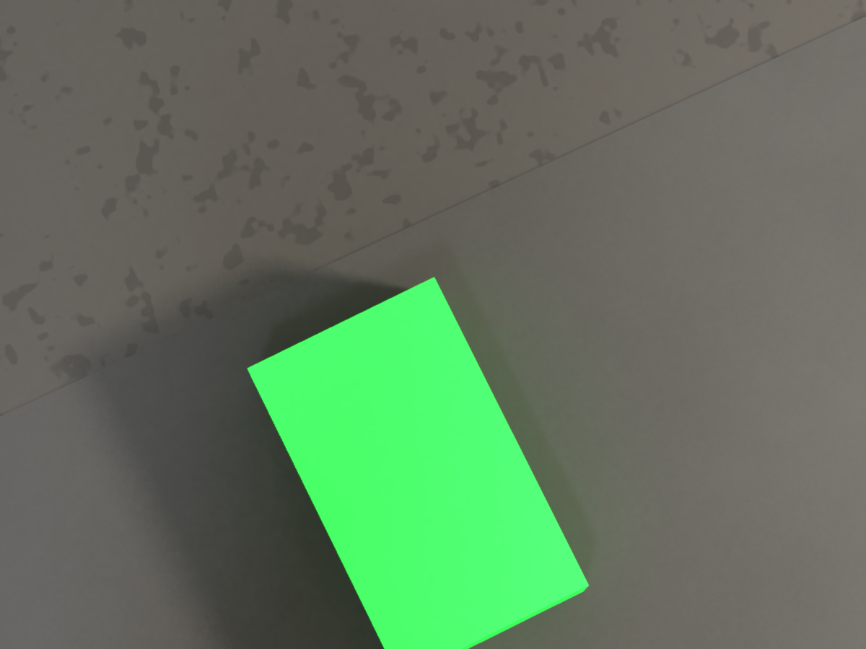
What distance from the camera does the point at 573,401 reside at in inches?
23.94

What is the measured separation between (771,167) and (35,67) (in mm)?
154

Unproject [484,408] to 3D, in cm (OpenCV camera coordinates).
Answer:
(1.0, 1.7, 58.7)

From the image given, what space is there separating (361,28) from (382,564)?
11.5cm

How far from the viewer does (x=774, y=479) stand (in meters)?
0.606

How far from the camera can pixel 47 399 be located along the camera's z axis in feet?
1.995

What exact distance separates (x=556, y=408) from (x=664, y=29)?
0.272 ft

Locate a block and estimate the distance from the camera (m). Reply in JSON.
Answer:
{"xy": [418, 476], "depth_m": 0.585}

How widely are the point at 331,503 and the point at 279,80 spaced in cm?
9.3

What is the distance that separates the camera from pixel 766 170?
615mm

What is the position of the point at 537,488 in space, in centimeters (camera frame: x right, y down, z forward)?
(2.1, 3.2, 58.4)

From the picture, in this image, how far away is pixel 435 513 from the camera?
22.97 inches

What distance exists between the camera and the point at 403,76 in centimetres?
61.8

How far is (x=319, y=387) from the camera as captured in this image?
0.587 meters

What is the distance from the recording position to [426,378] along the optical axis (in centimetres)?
58.7
